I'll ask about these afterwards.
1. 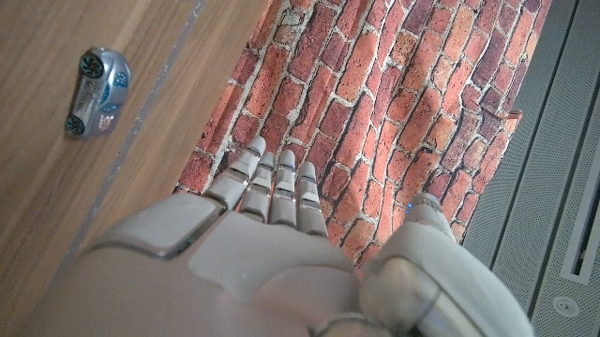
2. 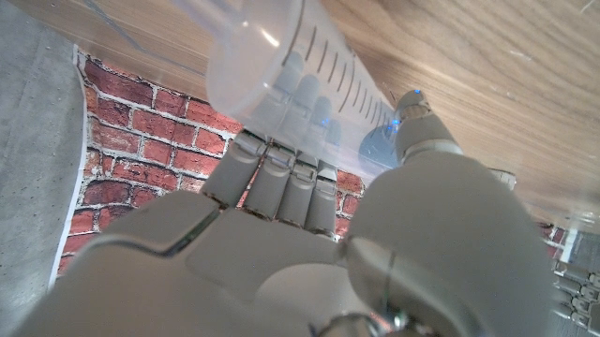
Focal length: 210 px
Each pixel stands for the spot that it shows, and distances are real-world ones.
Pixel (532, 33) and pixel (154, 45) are 16.8 inches apart.
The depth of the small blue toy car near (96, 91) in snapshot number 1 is 6.4 inches.
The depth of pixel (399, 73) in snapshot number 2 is 7.6 inches.
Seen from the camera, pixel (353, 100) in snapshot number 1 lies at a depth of 22.1 inches.
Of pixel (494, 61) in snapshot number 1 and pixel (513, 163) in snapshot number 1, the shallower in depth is pixel (494, 61) in snapshot number 1.
